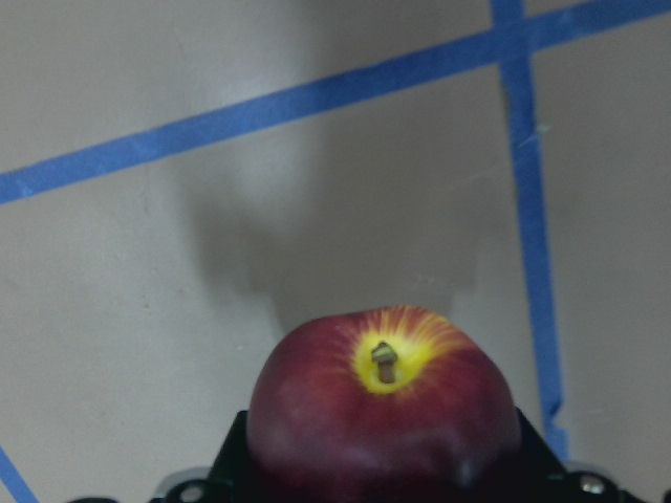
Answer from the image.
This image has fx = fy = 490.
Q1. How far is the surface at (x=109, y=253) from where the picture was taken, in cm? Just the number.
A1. 18

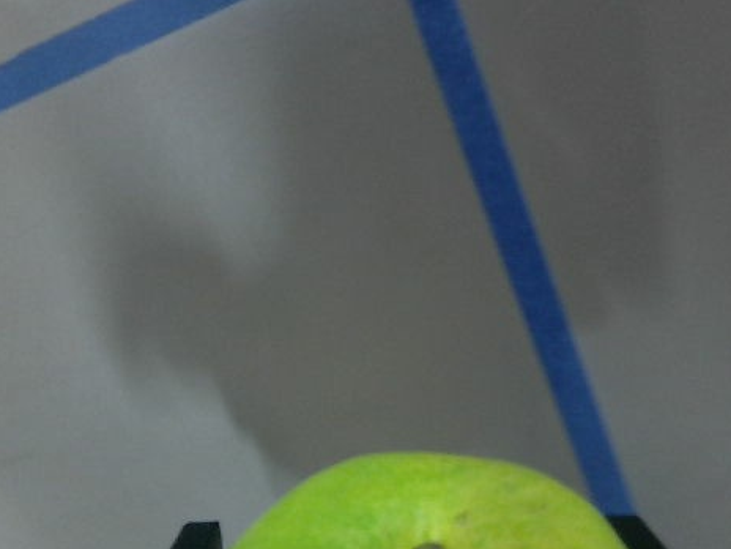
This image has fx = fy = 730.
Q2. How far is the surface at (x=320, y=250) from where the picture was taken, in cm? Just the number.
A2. 18

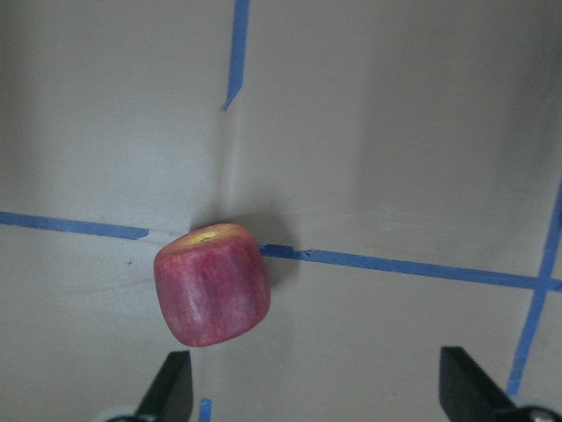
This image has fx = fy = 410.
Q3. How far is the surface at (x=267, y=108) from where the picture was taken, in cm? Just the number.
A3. 29

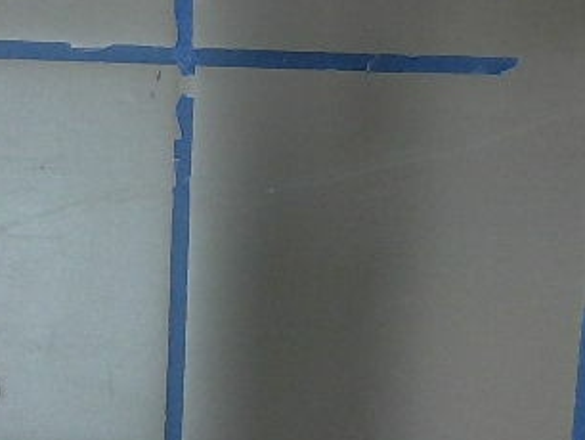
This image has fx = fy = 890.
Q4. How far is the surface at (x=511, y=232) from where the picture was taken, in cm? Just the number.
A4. 52

